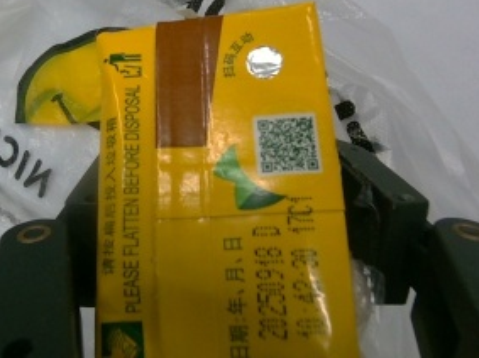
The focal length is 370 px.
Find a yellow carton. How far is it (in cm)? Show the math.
Location: (225, 282)
Edge pixels: (100, 180), (339, 180)
Apparent size = 339 - 100 = 239 px
Physical size ≈ 4.6 cm
Depth = focal length · physical size / apparent size = 370 · 4.6 / 239 = 7.1 cm
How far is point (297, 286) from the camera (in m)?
0.07
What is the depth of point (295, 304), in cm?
6.4
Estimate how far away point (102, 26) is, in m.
0.19
